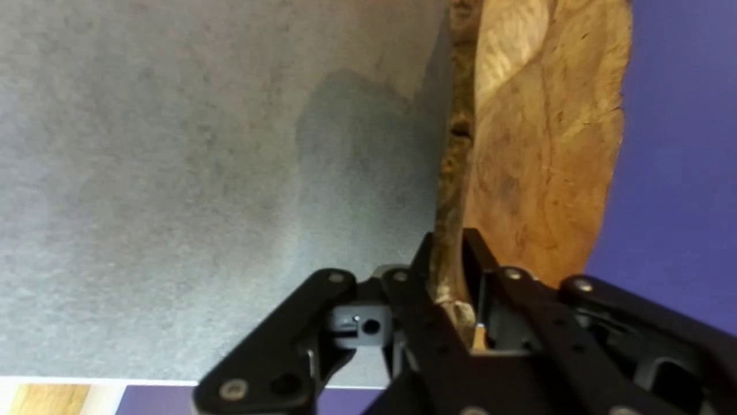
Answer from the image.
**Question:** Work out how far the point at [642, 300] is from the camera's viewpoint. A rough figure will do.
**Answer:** 11 centimetres.

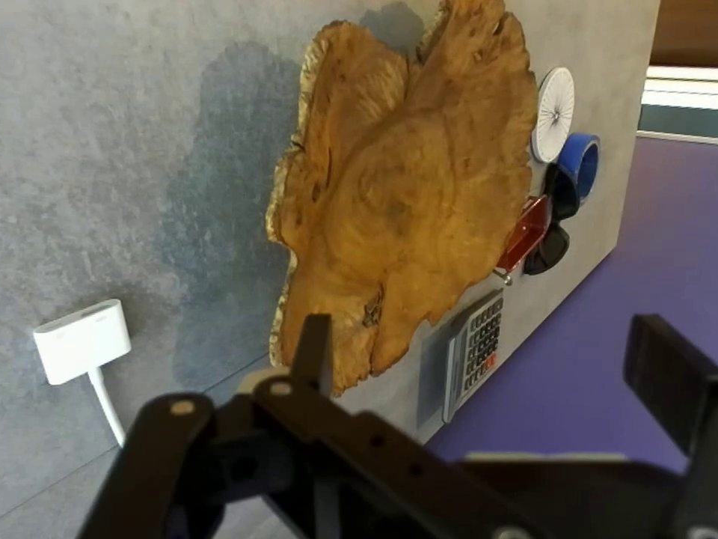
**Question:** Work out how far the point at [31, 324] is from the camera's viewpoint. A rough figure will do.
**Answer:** 23 centimetres.

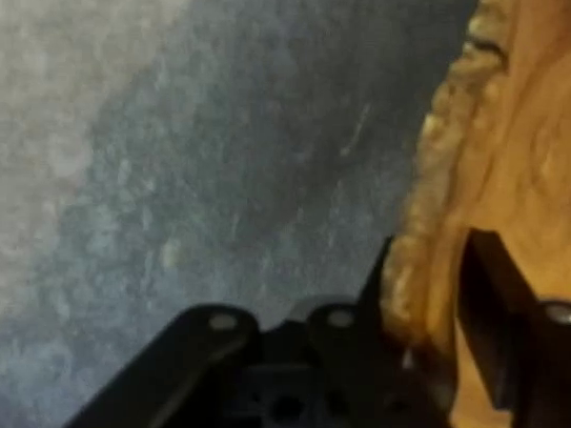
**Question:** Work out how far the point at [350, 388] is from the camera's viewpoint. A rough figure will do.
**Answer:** 10 centimetres.

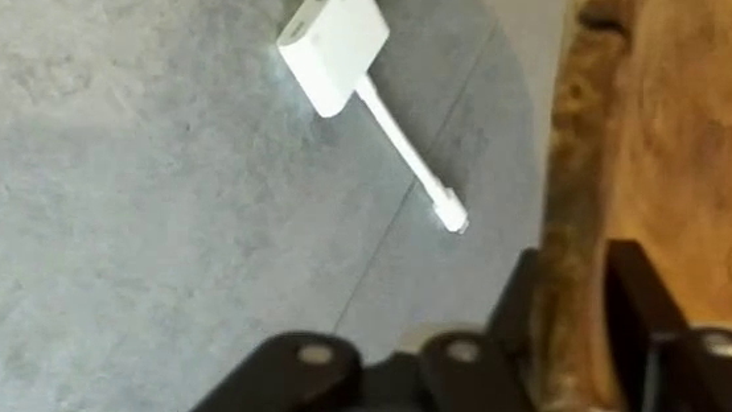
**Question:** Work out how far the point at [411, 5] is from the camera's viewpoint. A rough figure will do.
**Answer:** 30 centimetres.

